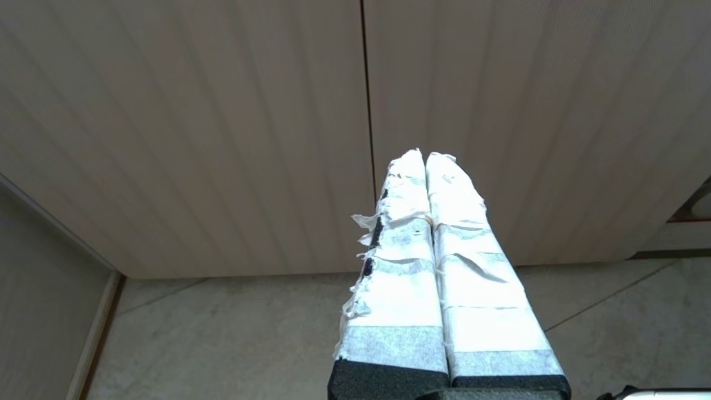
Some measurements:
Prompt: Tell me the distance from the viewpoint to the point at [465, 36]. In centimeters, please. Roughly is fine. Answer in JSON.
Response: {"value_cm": 37}

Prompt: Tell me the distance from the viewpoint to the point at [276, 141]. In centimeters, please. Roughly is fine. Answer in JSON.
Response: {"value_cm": 48}

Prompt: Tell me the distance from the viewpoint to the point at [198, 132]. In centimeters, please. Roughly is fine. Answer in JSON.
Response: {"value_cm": 47}

